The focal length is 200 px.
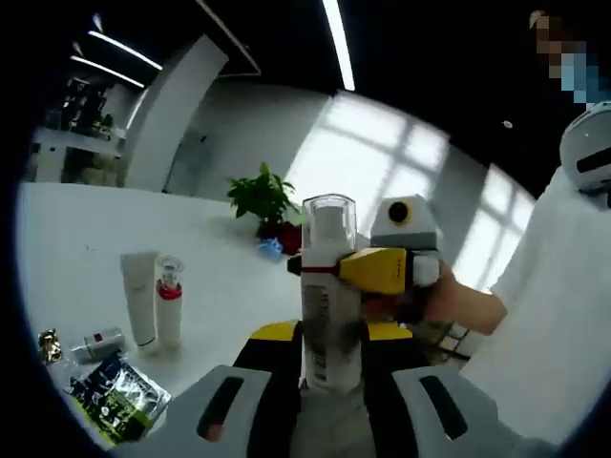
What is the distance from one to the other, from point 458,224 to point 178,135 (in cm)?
380.5

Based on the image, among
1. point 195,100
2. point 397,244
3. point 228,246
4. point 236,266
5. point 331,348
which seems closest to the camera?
point 331,348

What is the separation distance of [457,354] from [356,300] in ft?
9.757

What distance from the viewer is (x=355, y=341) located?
0.104m

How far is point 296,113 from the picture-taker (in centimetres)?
230.9

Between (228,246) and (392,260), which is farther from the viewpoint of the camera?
(228,246)

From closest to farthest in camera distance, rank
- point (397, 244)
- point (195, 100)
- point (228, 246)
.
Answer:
point (397, 244)
point (228, 246)
point (195, 100)

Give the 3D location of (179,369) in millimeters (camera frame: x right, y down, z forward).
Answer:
(-235, 217, 207)

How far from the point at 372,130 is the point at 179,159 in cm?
304.2

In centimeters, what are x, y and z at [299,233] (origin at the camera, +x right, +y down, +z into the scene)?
(-15.5, -1.3, 120.6)

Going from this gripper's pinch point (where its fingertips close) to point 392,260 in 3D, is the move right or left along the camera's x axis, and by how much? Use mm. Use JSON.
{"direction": "right", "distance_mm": 40}

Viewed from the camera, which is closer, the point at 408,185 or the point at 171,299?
the point at 171,299

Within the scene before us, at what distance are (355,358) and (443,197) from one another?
241.5 cm

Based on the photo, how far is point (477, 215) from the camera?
6.402 ft

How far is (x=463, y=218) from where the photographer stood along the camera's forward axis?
1.996 meters

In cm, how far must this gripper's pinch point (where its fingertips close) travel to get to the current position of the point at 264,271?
65.4

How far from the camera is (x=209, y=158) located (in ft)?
8.202

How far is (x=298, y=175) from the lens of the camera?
2354 millimetres

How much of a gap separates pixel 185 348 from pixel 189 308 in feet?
0.387

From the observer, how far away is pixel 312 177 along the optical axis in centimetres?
233.2

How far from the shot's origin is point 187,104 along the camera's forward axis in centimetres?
177.9

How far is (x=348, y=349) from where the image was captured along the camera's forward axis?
0.102 m

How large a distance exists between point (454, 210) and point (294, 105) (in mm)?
2446

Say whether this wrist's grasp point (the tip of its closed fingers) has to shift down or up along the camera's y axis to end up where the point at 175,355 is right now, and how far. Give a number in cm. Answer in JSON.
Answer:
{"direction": "down", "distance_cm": 15.4}

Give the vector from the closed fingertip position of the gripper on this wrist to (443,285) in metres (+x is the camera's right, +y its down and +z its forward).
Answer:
(0.140, 0.008, 0.077)

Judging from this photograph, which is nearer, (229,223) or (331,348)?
(331,348)

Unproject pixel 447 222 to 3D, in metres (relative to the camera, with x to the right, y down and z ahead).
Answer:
(1.416, -0.147, 2.044)
